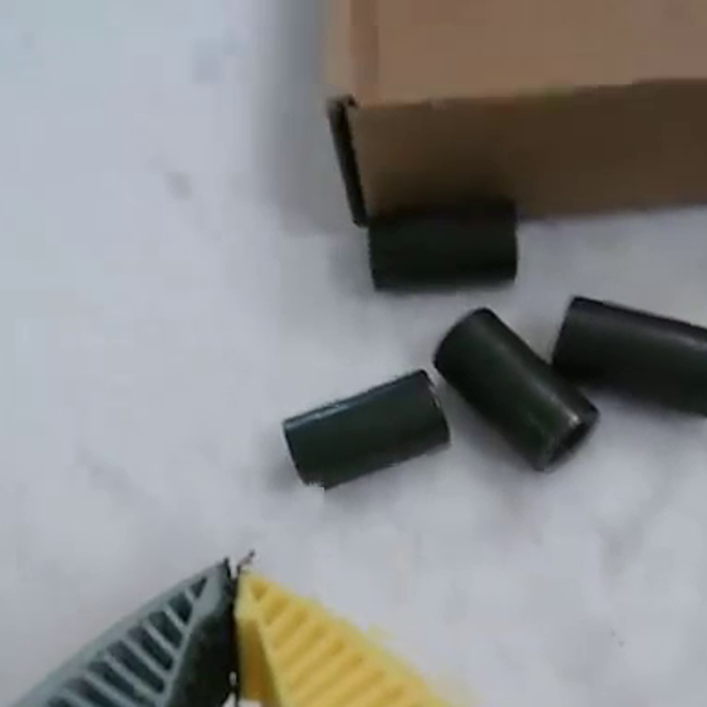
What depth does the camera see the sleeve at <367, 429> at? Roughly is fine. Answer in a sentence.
The sleeve at <367, 429> lies at roughly 18 cm from the camera.
